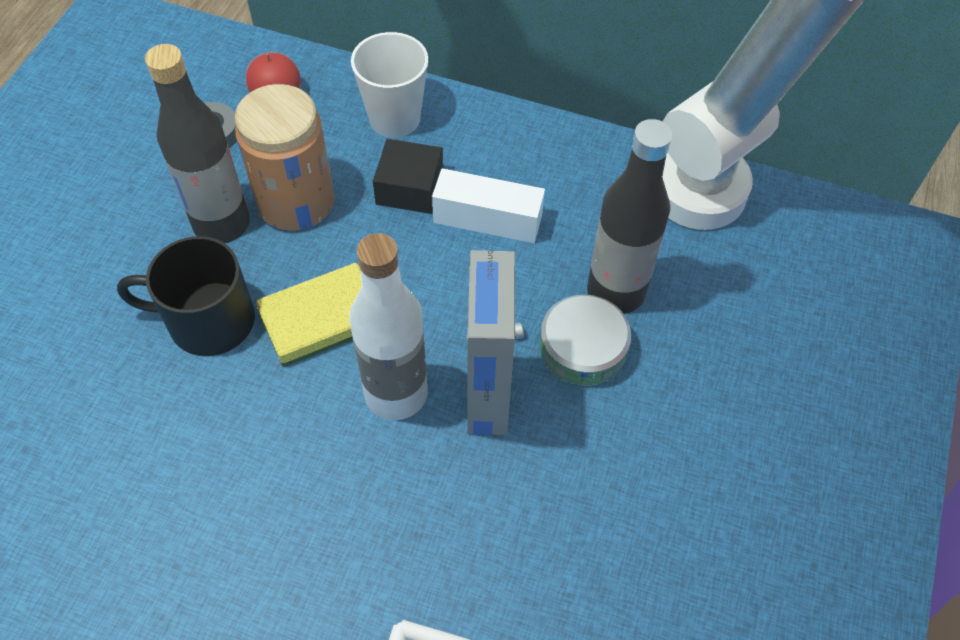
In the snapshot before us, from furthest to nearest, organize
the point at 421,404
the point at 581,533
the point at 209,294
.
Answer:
the point at 209,294 > the point at 421,404 > the point at 581,533

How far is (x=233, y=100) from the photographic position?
1.125 m

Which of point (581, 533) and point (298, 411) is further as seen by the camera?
point (298, 411)

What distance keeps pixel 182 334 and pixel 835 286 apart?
64.4 centimetres

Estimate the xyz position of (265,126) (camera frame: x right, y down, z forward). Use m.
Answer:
(-0.200, -0.181, 0.923)

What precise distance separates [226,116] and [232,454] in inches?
15.63

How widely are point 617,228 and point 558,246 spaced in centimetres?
15.9

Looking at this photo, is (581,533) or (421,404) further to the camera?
(421,404)

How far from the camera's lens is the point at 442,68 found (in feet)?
5.289

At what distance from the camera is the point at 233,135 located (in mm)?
1082

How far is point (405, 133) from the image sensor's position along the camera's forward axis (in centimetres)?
109.7

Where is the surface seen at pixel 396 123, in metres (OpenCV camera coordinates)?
(-0.091, -0.213, 1.075)

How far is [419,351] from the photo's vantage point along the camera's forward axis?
0.842 metres

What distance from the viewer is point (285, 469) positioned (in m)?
0.893

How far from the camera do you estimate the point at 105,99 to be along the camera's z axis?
112.4 cm

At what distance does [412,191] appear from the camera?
101.7 centimetres

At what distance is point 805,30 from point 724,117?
140 millimetres
